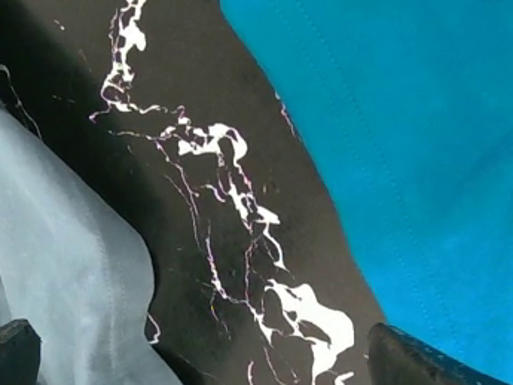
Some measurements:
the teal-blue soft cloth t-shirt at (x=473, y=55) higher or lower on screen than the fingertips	higher
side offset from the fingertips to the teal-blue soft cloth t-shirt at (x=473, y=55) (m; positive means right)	0.075
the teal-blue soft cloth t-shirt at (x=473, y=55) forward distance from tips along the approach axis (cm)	6.6
